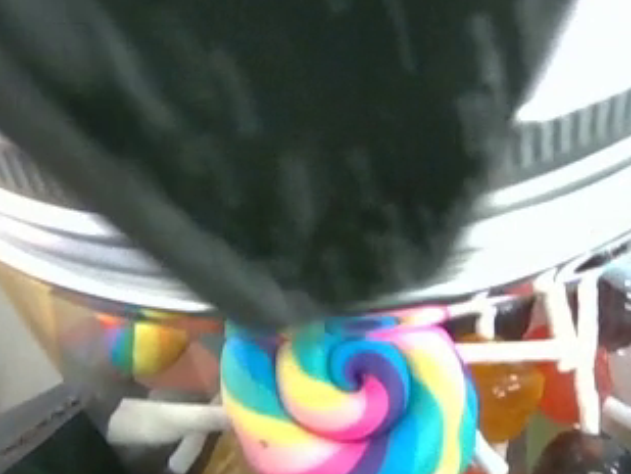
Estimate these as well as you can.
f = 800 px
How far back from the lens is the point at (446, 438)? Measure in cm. 7.5 cm.
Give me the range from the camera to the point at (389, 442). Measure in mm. 75 mm.
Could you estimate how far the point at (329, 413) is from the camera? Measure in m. 0.074 m.
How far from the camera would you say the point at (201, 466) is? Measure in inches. 3.5 in.
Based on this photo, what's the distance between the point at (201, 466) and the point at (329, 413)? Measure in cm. 2.3 cm.
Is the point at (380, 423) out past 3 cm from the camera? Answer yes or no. Yes.
